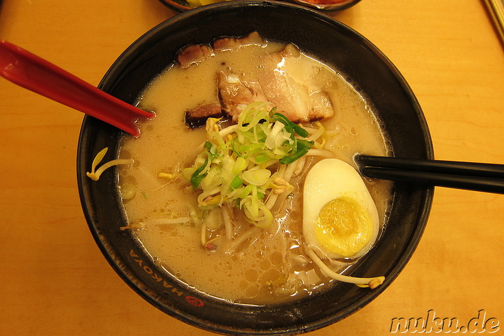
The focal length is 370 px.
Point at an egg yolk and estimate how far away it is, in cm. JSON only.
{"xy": [343, 227], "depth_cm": 20.4}
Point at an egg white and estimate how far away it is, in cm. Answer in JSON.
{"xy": [331, 190], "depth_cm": 20.7}
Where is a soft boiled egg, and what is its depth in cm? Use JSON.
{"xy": [338, 211], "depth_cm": 20.4}
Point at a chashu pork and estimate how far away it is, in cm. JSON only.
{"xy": [276, 91], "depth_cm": 22.9}
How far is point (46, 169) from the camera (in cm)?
22.7
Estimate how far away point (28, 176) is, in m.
0.225
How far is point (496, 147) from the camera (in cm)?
25.4
